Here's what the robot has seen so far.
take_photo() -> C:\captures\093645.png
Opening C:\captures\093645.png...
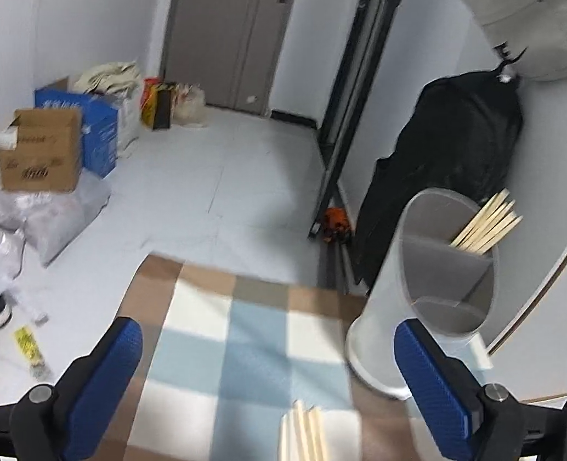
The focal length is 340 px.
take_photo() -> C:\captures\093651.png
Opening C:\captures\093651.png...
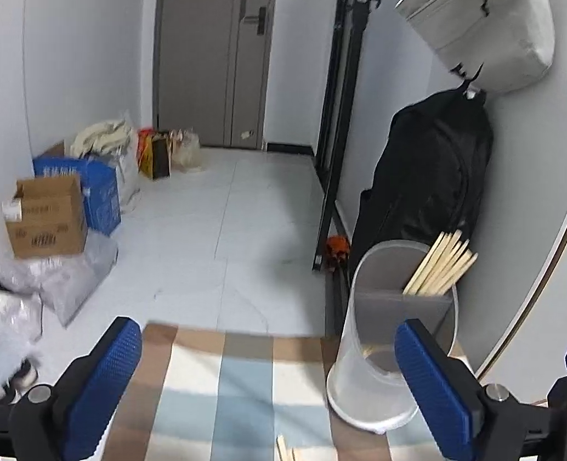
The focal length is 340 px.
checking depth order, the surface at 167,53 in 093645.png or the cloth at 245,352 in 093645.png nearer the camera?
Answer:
cloth at 245,352 in 093645.png
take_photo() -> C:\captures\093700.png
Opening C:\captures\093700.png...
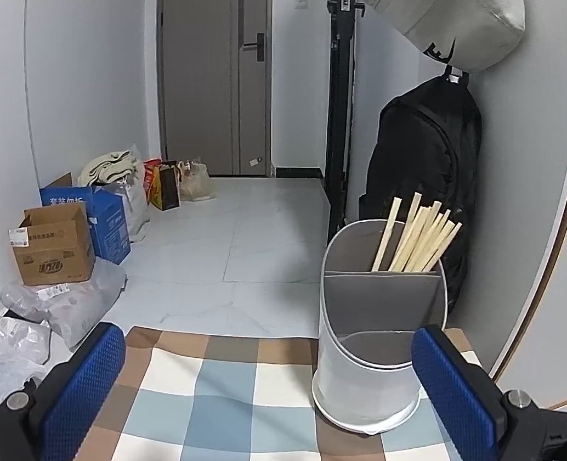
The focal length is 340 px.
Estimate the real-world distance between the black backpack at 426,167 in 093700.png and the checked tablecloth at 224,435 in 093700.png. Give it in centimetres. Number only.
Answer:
42.9
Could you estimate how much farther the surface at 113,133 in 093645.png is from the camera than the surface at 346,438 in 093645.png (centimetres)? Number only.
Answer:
94.9
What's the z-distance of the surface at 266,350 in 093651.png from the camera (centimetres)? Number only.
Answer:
41.0
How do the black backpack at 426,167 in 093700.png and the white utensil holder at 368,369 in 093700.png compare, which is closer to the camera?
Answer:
white utensil holder
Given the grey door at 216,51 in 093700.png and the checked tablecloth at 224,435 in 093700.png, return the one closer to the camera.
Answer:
checked tablecloth
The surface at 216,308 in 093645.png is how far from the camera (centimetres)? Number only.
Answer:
34.2
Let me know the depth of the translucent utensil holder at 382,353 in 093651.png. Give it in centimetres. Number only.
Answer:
28.4
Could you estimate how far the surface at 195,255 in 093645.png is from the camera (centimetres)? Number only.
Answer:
102.7
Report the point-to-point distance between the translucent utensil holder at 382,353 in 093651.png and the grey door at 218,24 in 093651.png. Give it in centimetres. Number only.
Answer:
241.4
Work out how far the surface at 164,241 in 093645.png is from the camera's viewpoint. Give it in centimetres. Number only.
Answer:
103.8
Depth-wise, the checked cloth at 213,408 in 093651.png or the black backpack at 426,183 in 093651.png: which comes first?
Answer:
checked cloth
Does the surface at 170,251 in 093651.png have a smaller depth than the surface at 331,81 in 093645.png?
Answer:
yes
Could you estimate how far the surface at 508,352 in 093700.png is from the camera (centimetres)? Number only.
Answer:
42.2
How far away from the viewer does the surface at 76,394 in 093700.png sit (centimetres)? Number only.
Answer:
6.7
